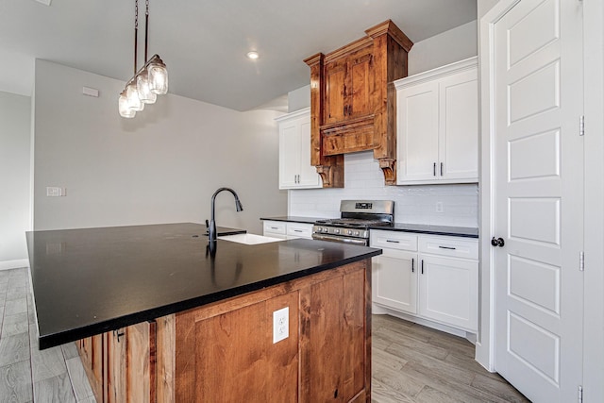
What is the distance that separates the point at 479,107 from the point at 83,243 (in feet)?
9.41

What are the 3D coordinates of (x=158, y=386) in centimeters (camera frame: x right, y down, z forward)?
(-44, 56, 89)

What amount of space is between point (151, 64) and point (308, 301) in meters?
1.76

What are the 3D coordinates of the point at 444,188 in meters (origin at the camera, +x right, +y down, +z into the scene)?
(1.43, -0.13, 2.94)

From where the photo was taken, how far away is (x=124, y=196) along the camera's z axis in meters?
4.23

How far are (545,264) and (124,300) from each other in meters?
2.04

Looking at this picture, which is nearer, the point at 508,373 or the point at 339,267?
the point at 339,267

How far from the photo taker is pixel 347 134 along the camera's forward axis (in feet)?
11.1

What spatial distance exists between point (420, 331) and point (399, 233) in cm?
90

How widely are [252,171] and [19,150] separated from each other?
12.5 feet

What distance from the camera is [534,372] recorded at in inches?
67.0

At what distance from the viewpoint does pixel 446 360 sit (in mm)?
2197

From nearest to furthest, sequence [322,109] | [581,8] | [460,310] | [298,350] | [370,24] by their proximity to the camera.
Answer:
1. [298,350]
2. [581,8]
3. [460,310]
4. [370,24]
5. [322,109]

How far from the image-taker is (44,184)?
3568 millimetres

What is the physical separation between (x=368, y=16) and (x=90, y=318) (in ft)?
10.2

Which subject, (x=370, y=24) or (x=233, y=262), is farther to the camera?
(x=370, y=24)

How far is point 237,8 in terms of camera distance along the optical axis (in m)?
2.64

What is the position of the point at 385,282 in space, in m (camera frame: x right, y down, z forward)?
(0.81, 0.79, 2.86)

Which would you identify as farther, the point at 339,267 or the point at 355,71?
the point at 355,71

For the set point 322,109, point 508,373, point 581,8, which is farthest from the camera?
point 322,109

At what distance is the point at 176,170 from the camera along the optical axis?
4.82 meters

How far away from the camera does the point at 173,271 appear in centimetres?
112

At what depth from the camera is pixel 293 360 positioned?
46.8 inches
